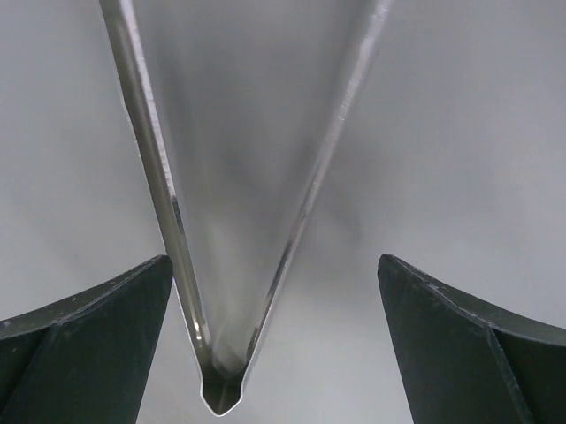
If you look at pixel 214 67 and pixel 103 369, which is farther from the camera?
pixel 214 67

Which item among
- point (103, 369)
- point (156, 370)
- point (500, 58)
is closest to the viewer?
point (103, 369)

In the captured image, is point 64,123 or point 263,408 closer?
point 64,123

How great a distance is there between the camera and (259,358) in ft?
0.633

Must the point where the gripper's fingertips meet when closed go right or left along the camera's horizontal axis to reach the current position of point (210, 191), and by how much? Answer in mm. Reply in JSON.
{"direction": "left", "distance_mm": 30}

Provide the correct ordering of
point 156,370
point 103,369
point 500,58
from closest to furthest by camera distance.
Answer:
point 103,369 < point 500,58 < point 156,370

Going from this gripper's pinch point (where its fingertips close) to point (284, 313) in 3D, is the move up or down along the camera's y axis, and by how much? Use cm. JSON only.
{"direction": "down", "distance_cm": 3.2}

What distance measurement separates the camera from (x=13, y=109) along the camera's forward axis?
159 millimetres

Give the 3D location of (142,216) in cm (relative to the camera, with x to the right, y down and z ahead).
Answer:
(-6.9, 0.1, 17.1)

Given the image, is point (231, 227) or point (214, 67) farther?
point (231, 227)

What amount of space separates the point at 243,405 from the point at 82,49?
0.203 metres

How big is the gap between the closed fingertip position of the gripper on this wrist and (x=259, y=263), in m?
0.028

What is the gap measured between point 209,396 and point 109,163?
0.143 meters

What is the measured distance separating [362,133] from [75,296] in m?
0.124

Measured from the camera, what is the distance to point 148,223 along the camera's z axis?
0.564 feet

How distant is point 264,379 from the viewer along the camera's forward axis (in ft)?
0.648

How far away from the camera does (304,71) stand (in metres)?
0.146

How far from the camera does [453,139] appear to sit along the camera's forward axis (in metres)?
0.151

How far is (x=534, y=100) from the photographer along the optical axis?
14.5 centimetres

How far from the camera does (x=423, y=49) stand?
14.1 cm

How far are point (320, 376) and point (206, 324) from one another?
71 millimetres

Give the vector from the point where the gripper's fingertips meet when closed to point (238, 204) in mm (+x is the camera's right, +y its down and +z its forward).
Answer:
(-18, -25, 17)

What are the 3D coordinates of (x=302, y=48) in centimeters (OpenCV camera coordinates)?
(0.8, -7.0, 14.4)

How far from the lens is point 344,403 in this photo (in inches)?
7.86

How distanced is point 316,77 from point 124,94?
85 millimetres

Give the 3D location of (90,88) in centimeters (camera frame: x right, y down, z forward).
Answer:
(-8.6, -5.7, 15.4)

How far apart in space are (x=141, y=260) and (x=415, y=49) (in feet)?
0.528
